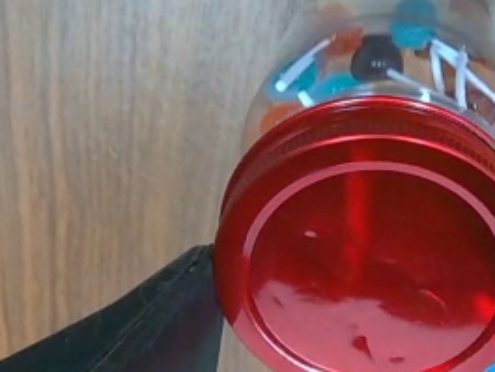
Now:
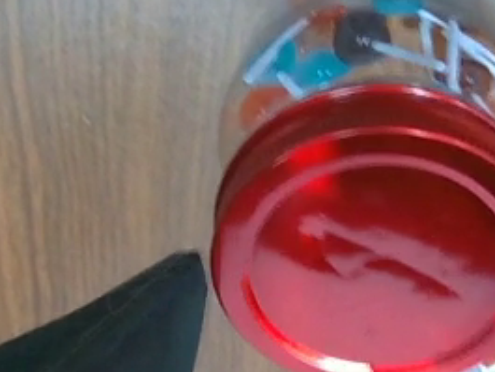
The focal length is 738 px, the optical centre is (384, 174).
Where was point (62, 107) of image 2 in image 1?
[92, 140]
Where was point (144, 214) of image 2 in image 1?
[161, 244]
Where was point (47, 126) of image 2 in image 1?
[77, 157]
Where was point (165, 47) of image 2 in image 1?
[190, 88]
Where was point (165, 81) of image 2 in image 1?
[188, 119]
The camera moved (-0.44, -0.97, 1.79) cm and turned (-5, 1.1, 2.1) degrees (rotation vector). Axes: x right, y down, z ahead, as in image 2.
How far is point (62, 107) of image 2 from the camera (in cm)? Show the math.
Match in image 1: (92, 140)
Lens distortion: small
Corrected for the turn = (92, 140) rotated by (5, -1.1, -2.1) degrees = (71, 86)
Disparity in y = 86 - 107 = -21 px
Pixels from centre = 86 - 174 = -88 px
Depth = (focal length * move down - pixels from centre * move ahead) / disparity = (738 * (-0.97) - (-88) * 1.79) / (-21) = (-715.86 - (-157.52)) / (-21) = -558.34 / (-21) = 26.6 cm
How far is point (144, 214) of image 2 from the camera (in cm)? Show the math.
Match in image 1: (161, 244)
Lens distortion: small
Corrected for the turn = (161, 244) rotated by (5, -1.1, -2.1) degrees = (148, 188)
Disparity in y = 188 - 214 = -26 px
Pixels from centre = 188 - 174 = 14 px
Depth = (focal length * move down - pixels from centre * move ahead) / disparity = (738 * (-0.97) - 14 * 1.79) / (-26) = (-715.86 - 25.06) / (-26) = -740.92 / (-26) = 28.5 cm
